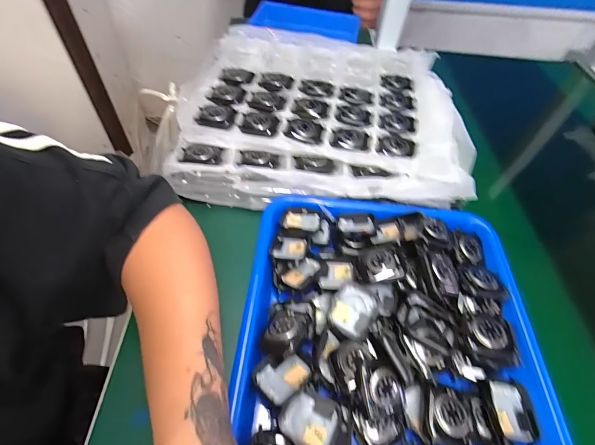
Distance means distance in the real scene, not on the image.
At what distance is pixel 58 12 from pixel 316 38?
912 mm

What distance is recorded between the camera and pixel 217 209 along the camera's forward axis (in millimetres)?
384

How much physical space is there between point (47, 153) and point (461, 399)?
1.179 feet

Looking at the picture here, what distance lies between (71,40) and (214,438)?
126.5 centimetres

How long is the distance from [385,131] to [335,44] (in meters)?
0.216

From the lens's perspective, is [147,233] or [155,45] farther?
[155,45]

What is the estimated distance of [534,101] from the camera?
717mm

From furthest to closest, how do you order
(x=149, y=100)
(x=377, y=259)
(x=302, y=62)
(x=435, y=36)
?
(x=149, y=100)
(x=435, y=36)
(x=302, y=62)
(x=377, y=259)

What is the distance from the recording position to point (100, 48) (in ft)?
4.095

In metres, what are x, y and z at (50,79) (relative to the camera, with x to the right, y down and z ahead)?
(-0.758, -0.441, 1.012)

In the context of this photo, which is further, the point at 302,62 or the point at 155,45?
the point at 155,45

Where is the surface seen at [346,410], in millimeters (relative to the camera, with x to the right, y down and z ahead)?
(37, 145, 254)

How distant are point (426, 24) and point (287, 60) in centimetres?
85.6

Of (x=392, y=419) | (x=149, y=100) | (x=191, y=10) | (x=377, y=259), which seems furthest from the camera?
(x=149, y=100)

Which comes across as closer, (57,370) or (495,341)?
(495,341)

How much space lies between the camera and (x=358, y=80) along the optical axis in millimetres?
488

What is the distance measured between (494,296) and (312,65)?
41.4 centimetres

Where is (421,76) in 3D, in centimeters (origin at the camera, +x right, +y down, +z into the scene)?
(18.1, -21.3, 48.1)

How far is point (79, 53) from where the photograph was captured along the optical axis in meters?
1.041

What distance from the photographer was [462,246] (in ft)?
1.104

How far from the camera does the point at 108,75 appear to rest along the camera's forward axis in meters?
1.329

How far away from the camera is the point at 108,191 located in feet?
0.810

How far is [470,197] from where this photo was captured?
0.360m
